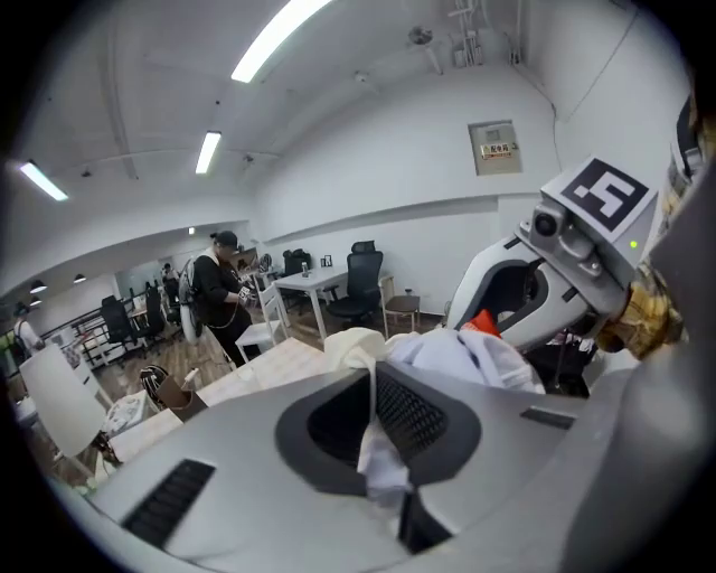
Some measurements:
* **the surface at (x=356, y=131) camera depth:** 174.8 centimeters
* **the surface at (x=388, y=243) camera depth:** 218.2 centimeters
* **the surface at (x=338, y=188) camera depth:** 217.4 centimeters
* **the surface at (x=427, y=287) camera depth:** 209.3 centimeters
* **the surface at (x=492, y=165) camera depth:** 122.9 centimeters
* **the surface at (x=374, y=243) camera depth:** 206.8 centimeters
